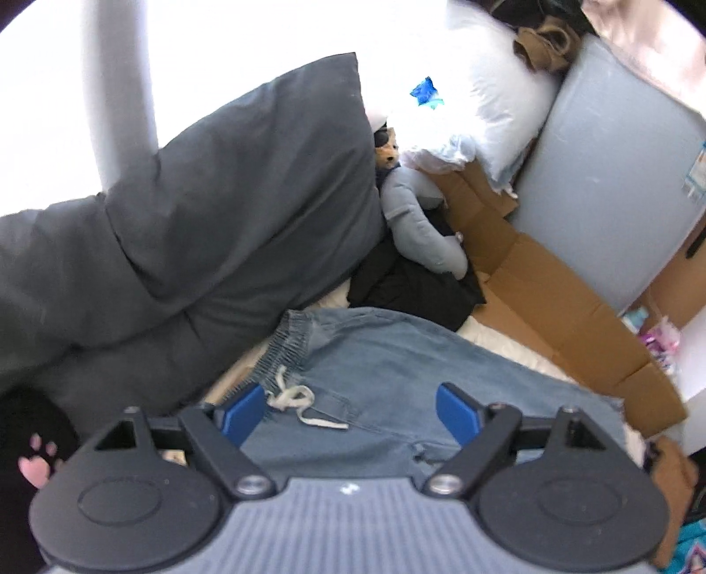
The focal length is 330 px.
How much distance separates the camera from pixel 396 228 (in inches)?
26.24

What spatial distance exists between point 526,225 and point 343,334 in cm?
61.3

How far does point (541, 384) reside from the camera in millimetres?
737

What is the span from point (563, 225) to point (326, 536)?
3.074 feet

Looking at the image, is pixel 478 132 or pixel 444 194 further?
pixel 444 194

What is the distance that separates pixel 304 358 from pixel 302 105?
0.447 meters

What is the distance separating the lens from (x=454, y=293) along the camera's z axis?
2.219 ft

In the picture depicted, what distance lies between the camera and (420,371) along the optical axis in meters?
0.640

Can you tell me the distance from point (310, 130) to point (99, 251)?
0.358 m

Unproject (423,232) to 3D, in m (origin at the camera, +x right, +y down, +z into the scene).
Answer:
(0.155, -0.183, 0.645)

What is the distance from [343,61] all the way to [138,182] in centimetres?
40.4

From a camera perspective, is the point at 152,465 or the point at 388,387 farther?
the point at 388,387

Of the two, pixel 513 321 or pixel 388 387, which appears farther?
pixel 513 321

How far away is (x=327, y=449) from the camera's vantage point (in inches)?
20.80

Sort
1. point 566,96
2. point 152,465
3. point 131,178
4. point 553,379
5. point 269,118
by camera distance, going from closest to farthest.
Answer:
point 152,465 < point 131,178 < point 269,118 < point 566,96 < point 553,379

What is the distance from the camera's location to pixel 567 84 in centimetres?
49.5

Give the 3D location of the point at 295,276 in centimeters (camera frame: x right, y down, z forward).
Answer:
(-9.6, -8.2, 59.1)

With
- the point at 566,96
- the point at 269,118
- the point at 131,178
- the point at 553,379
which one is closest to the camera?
the point at 131,178

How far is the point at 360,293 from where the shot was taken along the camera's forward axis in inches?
26.75

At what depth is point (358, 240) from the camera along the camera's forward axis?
2.137 feet

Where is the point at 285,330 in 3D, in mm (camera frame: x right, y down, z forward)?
(-121, 18, 630)

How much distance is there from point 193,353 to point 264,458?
0.209 m

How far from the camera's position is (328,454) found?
52.4cm
